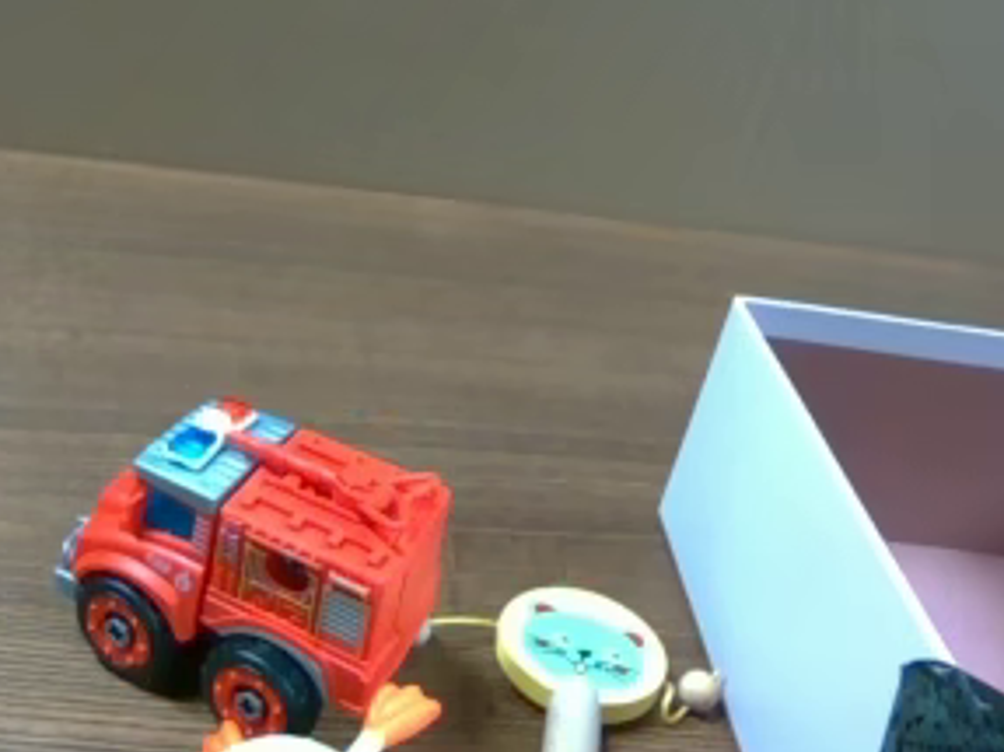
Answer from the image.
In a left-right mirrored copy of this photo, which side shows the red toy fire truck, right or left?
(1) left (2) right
(2) right
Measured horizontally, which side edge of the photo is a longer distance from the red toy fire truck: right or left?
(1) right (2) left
(1) right
